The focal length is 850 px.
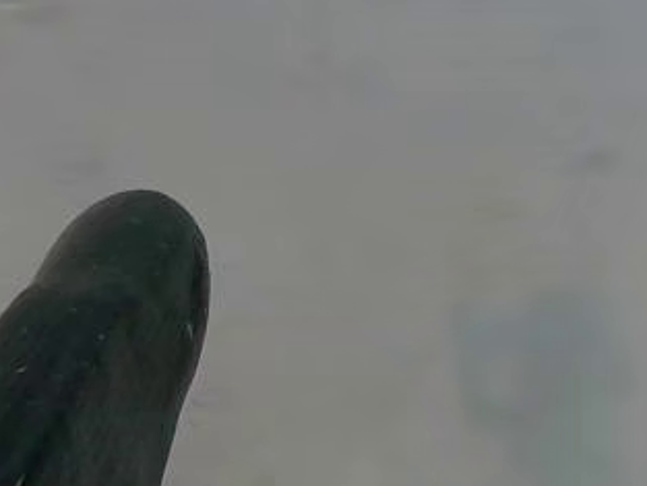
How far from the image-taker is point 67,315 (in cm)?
7.6

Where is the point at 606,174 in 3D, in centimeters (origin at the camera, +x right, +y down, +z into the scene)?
(17.2, -4.1, 49.3)

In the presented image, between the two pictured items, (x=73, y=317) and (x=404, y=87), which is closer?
(x=73, y=317)

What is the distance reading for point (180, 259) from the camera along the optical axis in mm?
97

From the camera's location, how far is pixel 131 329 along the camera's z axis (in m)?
0.079

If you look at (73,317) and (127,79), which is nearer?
(73,317)

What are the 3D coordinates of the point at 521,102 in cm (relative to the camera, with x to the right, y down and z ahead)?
(11.2, -7.9, 46.3)

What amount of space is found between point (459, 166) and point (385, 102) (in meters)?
0.061

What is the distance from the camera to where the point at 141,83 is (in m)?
0.441

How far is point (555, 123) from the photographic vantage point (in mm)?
471

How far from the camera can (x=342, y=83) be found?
0.449m

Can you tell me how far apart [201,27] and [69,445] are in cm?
38.4

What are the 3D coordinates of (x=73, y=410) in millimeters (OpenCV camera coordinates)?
(-19, 13, 68)

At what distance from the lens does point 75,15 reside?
0.422 m

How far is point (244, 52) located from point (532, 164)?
178 millimetres

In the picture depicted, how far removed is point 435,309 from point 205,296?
43.5 centimetres

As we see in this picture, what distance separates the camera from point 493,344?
55.4 cm

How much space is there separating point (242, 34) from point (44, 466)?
0.388m

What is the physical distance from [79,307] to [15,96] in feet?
1.289

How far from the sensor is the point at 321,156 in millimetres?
470
